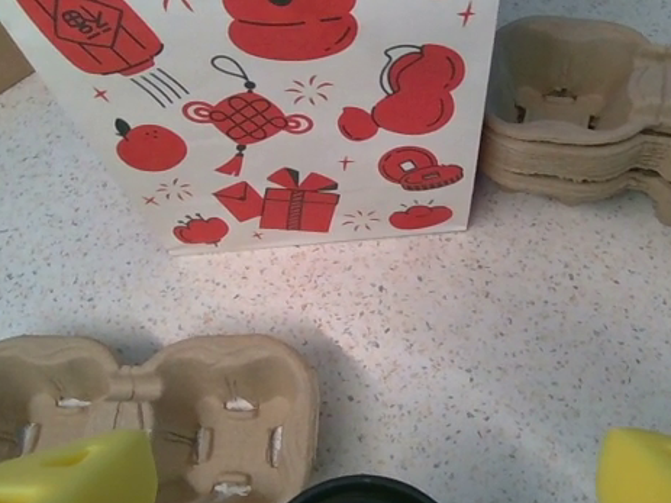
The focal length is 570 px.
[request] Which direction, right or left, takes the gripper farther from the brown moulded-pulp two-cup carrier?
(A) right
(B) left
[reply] A
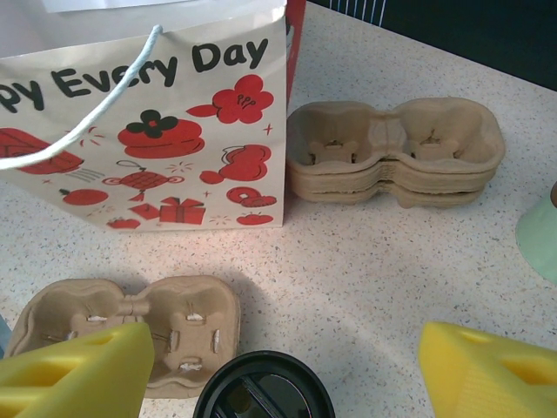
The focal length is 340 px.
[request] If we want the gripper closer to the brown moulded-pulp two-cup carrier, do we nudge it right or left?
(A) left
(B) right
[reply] B
